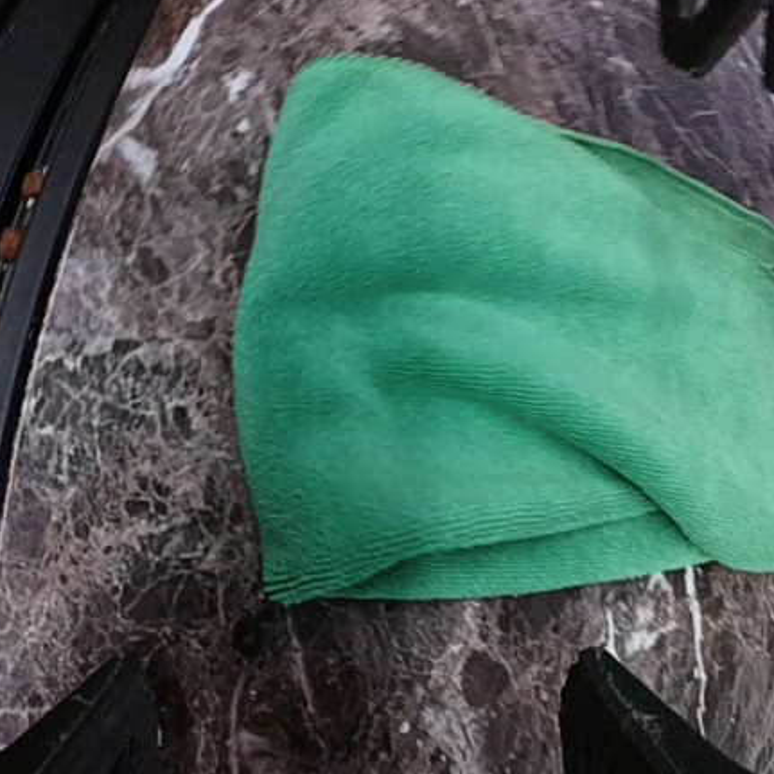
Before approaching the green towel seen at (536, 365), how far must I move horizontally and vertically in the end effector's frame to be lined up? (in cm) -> It's 5cm to the right and 2cm up.
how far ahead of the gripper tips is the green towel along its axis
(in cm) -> The green towel: 8cm.
